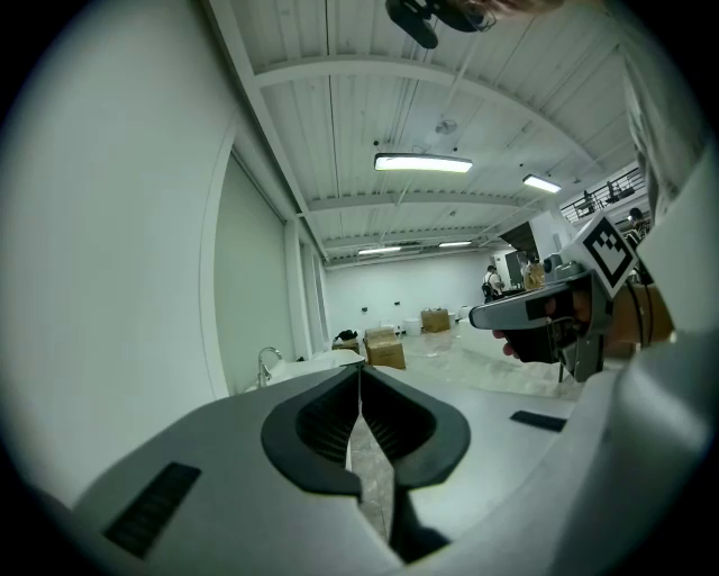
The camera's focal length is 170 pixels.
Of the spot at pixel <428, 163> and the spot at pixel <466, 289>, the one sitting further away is the spot at pixel <466, 289>.
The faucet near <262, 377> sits 0.87 m from the camera.
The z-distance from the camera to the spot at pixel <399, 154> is 1.46 m.
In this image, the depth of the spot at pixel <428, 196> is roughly 2.72 m.
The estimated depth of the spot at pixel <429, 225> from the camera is 4.24 m.
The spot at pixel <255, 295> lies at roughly 1.35 m from the camera.
